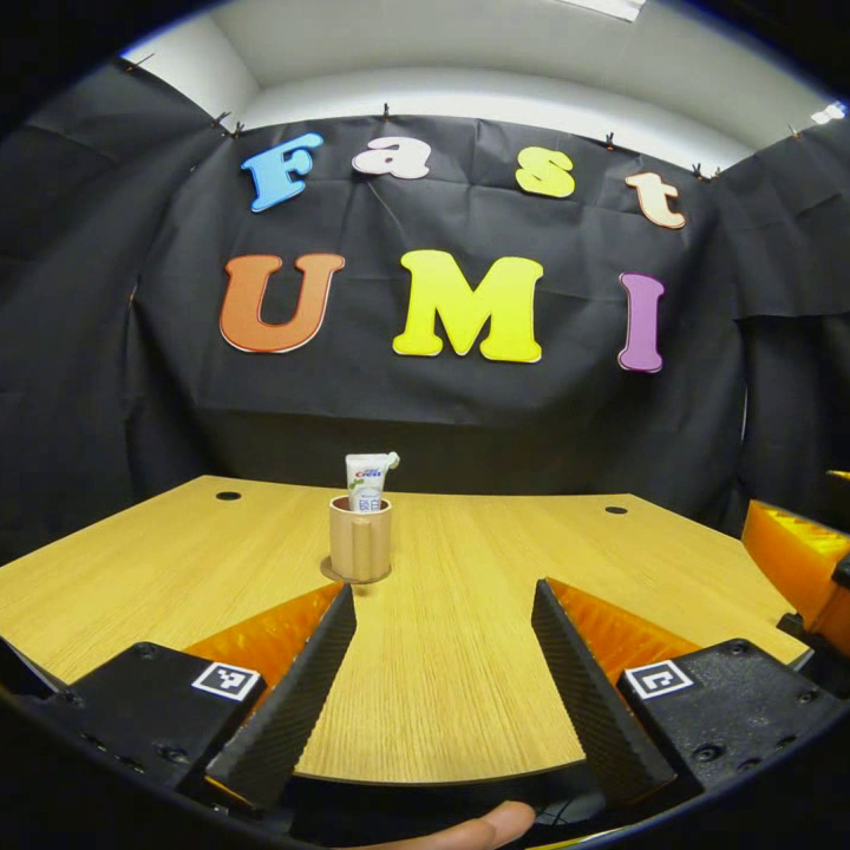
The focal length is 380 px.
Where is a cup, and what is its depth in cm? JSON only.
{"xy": [357, 529], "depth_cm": 39.5}
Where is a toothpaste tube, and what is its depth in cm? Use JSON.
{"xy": [367, 468], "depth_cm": 40.5}
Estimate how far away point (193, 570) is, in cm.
35.1
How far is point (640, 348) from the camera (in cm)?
82.9
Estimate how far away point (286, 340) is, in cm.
74.6
